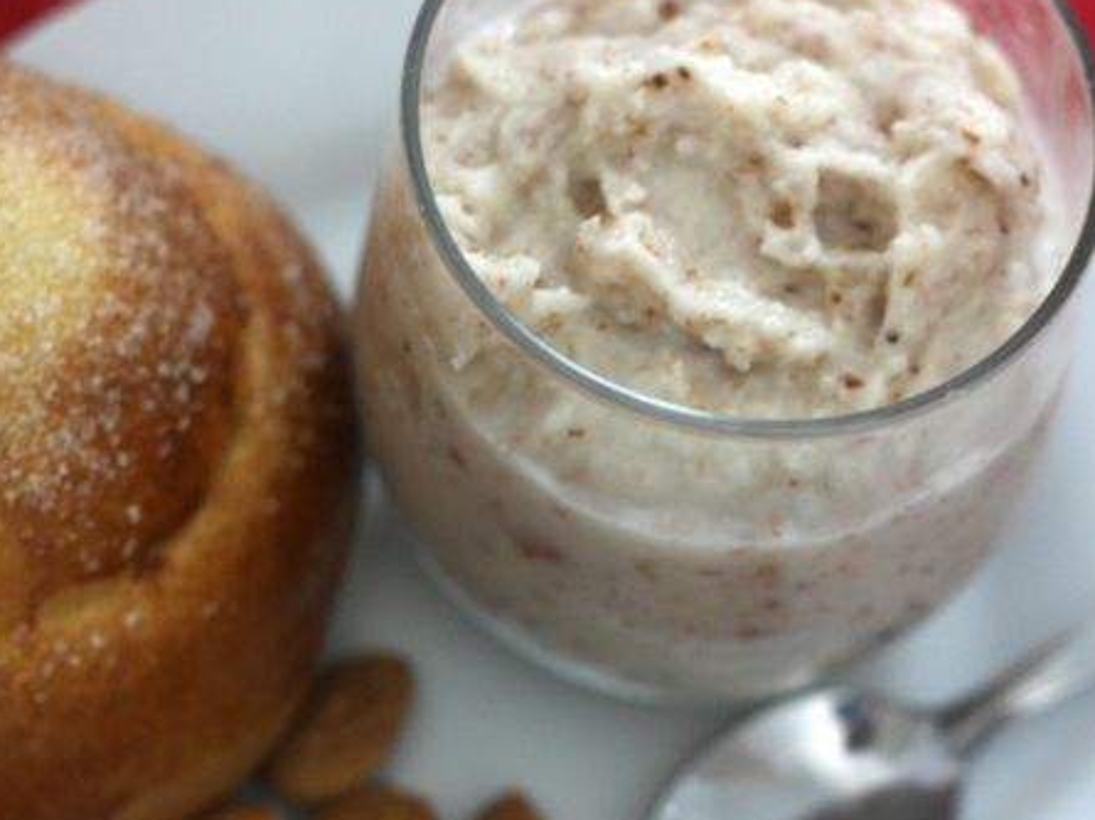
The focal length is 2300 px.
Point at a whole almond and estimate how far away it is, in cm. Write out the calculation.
Position in the image: (343, 730)
Opposite edges: (286, 796), (402, 658)
Apparent size = √((402 - 286)² + (796 - 658)²) = 180 px
Physical size ≈ 2.0 cm
Depth = focal length × physical size / apparent size = 2300 × 2.0 / 180 = 25.6 cm
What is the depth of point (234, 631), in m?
0.24
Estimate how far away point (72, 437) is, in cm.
22.2
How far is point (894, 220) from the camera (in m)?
0.21
